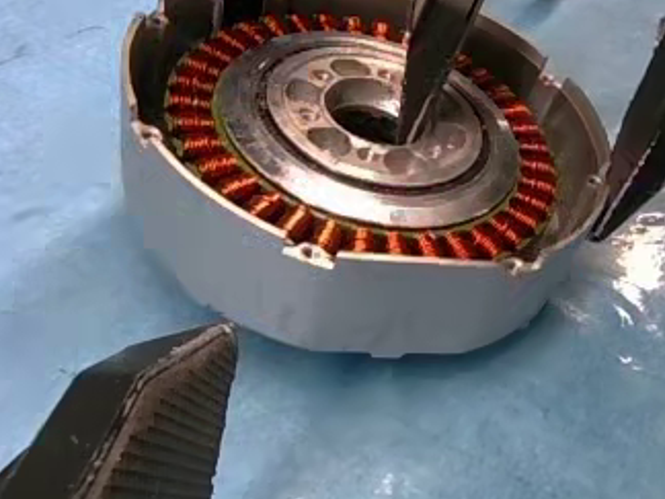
As far as I can tell, pixel <5, 40> is 23.2 centimeters from the camera.
Looking through the camera, pixel <497, 93> is about 17.4 centimeters away.
The camera's distance to pixel <31, 376> comes out to 15.2 centimeters.
Pixel <481, 430> has a depth from the camera of 14.4 centimeters.
